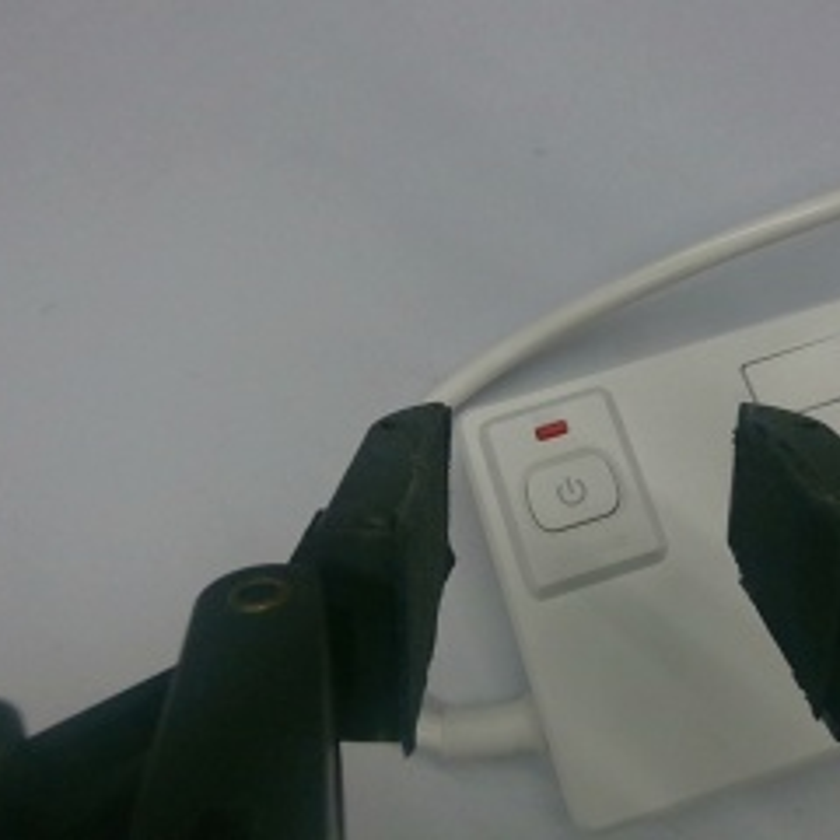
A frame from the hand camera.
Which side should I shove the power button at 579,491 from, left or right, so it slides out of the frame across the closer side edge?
left

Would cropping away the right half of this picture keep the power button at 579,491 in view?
no

